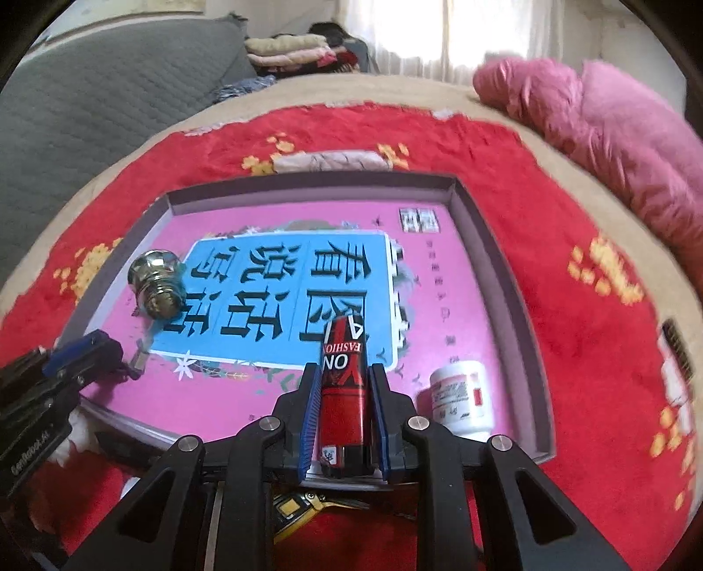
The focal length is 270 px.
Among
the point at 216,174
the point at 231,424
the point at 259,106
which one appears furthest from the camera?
the point at 259,106

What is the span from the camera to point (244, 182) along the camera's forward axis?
0.229 m

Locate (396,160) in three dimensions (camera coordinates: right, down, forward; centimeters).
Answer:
(6.2, -17.5, 30.1)

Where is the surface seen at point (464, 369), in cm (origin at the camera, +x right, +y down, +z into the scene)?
(4.9, 2.8, 10.2)

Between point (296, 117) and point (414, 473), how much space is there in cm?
57.1

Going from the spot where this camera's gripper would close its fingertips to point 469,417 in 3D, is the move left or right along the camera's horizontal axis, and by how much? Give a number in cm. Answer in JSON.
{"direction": "right", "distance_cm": 4.6}

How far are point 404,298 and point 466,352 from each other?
0.165ft

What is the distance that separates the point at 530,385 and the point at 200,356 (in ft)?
0.575

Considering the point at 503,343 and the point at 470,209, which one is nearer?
the point at 503,343

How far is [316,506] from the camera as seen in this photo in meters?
0.080

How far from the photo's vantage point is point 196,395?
4.97 inches

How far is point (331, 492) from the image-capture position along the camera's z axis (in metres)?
0.086

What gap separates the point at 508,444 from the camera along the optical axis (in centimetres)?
6.1

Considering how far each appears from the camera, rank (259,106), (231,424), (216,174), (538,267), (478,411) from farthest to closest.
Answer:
1. (259,106)
2. (216,174)
3. (538,267)
4. (231,424)
5. (478,411)

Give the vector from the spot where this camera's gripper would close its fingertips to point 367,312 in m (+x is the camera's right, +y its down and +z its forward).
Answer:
(0.011, -0.030, 0.028)

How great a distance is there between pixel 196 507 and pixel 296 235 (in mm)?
191

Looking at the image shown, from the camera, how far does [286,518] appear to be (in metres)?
0.074

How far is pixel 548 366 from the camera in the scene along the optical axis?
0.430 feet

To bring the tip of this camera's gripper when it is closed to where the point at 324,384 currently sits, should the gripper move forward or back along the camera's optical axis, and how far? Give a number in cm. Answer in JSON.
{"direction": "back", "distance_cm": 2.2}

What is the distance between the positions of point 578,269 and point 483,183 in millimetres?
150

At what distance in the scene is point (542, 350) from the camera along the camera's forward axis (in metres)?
0.139

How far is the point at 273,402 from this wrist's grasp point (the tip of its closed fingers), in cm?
4.0

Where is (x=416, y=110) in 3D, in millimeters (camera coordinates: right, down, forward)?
(150, -408, 462)

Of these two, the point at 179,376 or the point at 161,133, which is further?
the point at 161,133

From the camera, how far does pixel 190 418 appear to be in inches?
4.64

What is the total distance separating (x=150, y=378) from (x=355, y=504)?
0.449 ft

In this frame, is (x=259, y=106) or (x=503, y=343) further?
(x=259, y=106)
